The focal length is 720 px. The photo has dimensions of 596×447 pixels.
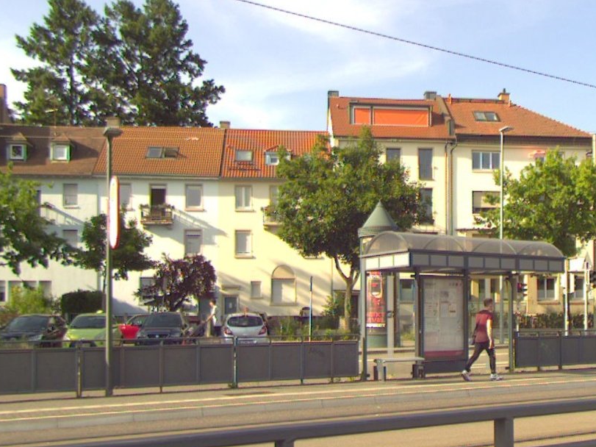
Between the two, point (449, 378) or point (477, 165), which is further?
point (477, 165)

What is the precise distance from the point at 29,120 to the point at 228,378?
44.5 metres

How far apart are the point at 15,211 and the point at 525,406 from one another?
1878cm

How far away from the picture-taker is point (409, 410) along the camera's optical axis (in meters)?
10.5

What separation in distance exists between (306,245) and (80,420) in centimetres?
3054

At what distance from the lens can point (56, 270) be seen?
158 feet

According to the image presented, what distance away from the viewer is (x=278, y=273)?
1922 inches

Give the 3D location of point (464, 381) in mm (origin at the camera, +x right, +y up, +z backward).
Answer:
(3049, -2786, -12897)

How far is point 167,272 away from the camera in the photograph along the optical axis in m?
43.1

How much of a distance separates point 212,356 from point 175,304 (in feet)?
115

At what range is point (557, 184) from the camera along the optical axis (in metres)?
35.9

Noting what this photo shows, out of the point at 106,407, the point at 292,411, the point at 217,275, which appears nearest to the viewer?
the point at 106,407

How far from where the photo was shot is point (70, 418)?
991cm

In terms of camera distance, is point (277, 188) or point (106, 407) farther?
point (277, 188)

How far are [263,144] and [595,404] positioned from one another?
40.7 m

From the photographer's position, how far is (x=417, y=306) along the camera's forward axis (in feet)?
52.3

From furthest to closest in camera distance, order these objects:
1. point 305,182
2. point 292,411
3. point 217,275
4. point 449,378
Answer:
point 217,275 > point 305,182 > point 449,378 > point 292,411

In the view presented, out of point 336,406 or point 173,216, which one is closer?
point 336,406

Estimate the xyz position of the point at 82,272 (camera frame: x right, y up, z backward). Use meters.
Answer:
(-13.86, -3.12, -48.32)

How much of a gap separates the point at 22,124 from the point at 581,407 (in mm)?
49638

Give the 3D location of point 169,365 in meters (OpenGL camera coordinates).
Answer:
(-2.36, -2.54, -13.52)

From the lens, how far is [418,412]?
10350 mm

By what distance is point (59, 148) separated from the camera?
164 feet
